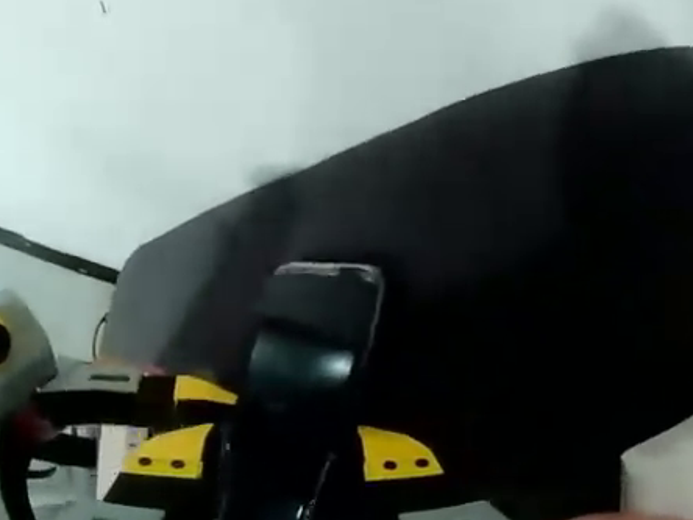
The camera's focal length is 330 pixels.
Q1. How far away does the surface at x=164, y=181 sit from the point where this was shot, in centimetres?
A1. 27.9

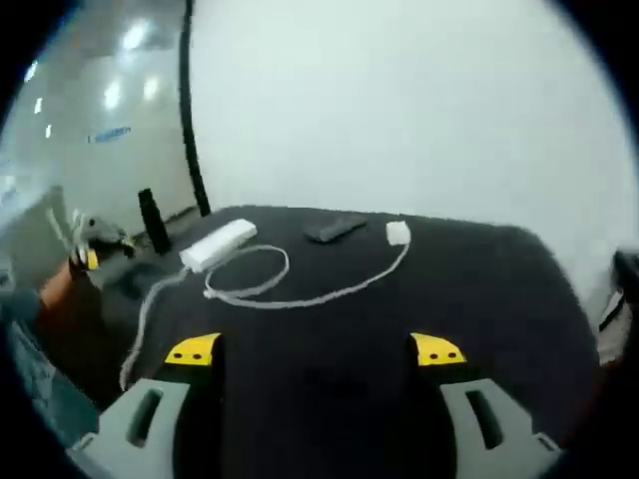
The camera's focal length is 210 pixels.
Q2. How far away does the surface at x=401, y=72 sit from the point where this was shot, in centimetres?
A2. 37.1

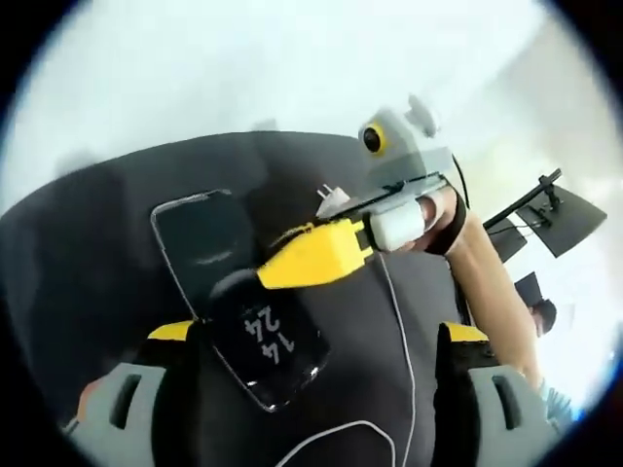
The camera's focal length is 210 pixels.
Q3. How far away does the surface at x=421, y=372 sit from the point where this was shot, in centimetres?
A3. 22.4

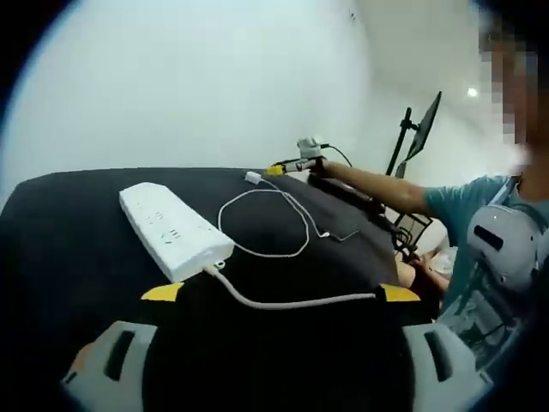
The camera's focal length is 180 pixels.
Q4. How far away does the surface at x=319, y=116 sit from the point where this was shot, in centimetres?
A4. 111.0

